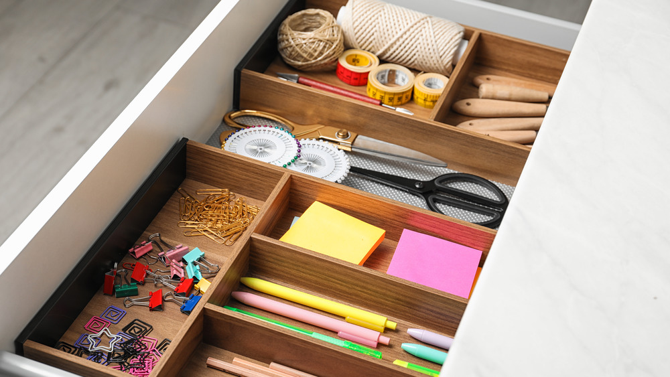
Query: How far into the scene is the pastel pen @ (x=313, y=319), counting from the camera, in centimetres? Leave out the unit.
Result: 79.7
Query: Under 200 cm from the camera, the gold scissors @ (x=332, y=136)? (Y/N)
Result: Y
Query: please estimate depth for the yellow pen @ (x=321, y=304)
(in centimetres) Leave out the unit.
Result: 81.0
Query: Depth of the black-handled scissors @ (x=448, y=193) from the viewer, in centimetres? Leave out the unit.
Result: 92.5
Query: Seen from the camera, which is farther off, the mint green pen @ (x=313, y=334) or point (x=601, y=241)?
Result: mint green pen @ (x=313, y=334)
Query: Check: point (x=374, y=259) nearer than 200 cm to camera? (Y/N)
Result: Y
